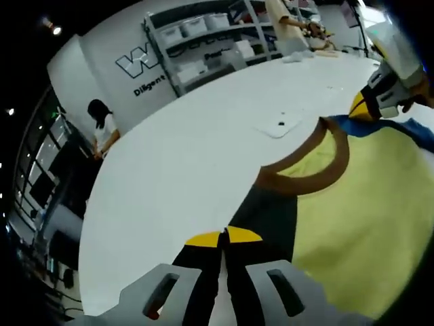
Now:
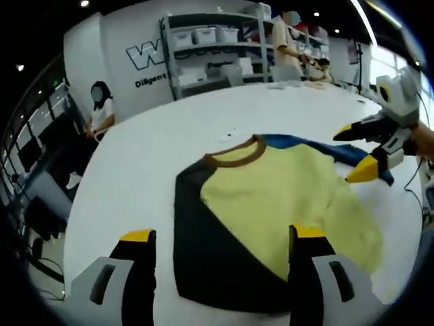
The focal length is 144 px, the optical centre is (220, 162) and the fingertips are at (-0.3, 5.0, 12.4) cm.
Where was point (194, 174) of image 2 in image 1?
[261, 219]
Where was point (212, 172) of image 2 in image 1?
[294, 209]
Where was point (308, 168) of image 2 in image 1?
[411, 164]
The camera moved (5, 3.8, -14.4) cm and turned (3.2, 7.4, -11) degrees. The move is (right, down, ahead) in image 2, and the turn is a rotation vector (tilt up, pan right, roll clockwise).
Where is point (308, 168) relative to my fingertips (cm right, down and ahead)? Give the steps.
Match in image 1: (411, 164)
Lens distortion: too large to triangulate
Depth by eye: about 22.8 cm
Right of the camera: about 16.1 cm
Down from the camera: about 1.1 cm
Offset = (right, down, depth) - fingertips = (16.1, 1.1, 22.8) - (-0.3, 5.0, 12.4) = (16.4, -3.9, 10.4) cm
If I closed now, would that point be between the fingertips? no
